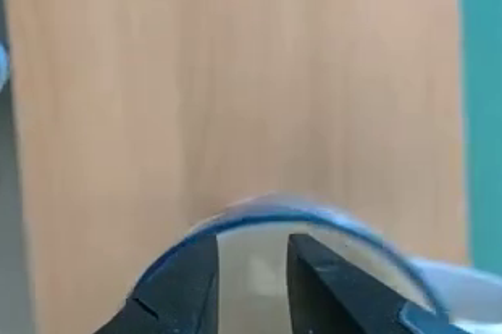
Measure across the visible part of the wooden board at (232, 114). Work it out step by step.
Physical size ≈ 19.5 cm
Edges: (18, 122), (460, 106)
Size in the image = √((460 - 18)² + (122 - 106)²) = 442 px
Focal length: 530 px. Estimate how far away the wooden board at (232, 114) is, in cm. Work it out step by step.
Distance = focal length · physical size / size in the image = 530 · 19.5 / 442 = 23.4 cm
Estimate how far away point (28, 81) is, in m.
0.237
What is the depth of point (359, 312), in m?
0.073
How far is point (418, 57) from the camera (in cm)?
22.3
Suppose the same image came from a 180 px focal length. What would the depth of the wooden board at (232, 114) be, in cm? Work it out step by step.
Distance = focal length · physical size / size in the image = 180 · 19.5 / 442 = 7.9 cm
